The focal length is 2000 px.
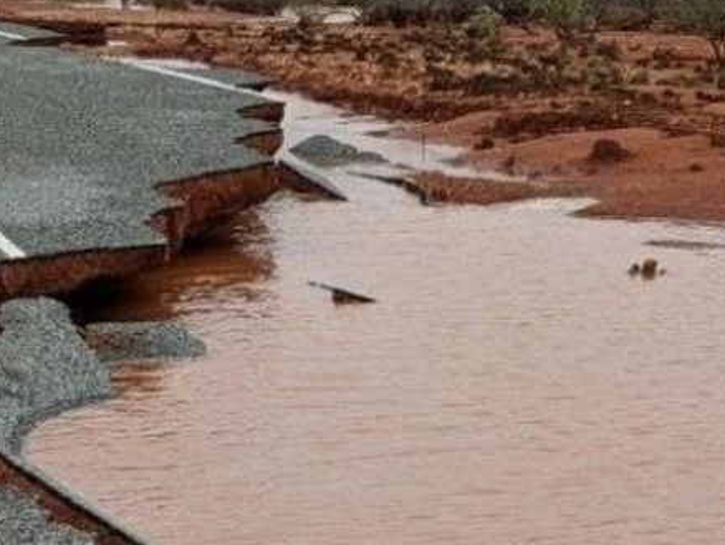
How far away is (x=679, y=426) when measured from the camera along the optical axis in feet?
34.2

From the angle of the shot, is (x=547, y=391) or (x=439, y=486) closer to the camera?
(x=439, y=486)

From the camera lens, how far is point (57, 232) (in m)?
12.7

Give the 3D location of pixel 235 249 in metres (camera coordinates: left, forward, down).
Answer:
(0.98, 15.45, -0.18)

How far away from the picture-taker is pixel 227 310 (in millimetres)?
13061

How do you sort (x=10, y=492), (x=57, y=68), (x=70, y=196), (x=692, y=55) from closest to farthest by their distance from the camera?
(x=10, y=492) < (x=70, y=196) < (x=57, y=68) < (x=692, y=55)

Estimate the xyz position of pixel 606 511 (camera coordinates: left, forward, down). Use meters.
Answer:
(-1.08, 8.94, 1.06)

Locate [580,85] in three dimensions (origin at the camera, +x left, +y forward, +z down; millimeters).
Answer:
(-3171, 29815, -2729)

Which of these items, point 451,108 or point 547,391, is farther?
point 451,108

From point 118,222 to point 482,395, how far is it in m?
3.28

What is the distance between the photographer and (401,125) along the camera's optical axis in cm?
2612

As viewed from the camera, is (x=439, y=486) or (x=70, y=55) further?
(x=70, y=55)

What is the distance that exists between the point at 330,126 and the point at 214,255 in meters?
11.0

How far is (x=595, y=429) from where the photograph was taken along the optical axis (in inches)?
407

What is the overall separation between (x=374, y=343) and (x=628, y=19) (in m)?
35.6

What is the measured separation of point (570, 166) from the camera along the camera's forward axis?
2127 cm

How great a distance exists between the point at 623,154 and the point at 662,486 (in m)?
12.2

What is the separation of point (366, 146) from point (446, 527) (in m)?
15.1

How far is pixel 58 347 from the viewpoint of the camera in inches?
414

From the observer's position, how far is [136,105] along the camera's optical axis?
20430mm

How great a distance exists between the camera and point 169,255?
13.5 metres

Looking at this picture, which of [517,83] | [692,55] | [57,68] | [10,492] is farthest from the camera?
[692,55]

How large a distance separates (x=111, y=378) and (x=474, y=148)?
12.8 m
